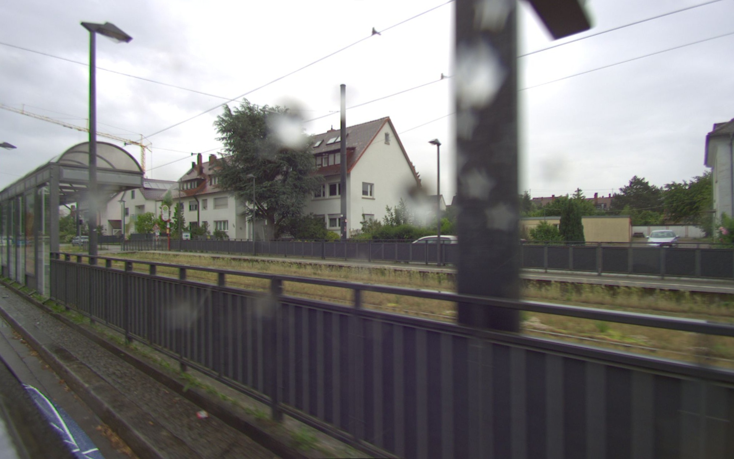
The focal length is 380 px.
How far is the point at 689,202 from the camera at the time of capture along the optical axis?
5303cm

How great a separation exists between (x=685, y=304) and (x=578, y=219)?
24.6 m

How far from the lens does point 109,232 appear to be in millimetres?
71969

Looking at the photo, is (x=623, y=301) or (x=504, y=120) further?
(x=623, y=301)

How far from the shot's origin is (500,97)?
1.57 metres

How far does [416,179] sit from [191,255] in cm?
2432

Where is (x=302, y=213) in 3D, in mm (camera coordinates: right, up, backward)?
(-4817, 1191, -31372)

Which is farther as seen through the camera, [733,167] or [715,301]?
[733,167]

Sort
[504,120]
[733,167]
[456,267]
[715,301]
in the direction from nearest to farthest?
[504,120] → [715,301] → [456,267] → [733,167]

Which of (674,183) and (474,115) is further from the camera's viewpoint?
(674,183)

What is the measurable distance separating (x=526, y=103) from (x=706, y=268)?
36.3ft

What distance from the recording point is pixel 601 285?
8.49m

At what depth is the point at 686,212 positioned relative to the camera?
5321cm

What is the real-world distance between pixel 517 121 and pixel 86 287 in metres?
6.19

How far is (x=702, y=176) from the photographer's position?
2081 inches

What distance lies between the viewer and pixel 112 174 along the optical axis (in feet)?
25.7

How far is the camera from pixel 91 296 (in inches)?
231

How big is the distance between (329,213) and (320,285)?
931 inches

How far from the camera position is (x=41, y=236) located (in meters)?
8.07

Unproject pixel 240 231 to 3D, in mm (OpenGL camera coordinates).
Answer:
(-14193, -364, -44650)

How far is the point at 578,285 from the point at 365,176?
26.3 metres

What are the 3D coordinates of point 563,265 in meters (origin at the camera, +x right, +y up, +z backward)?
(6.05, -1.09, -11.41)

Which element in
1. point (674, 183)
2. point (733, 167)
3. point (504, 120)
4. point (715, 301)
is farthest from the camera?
point (674, 183)
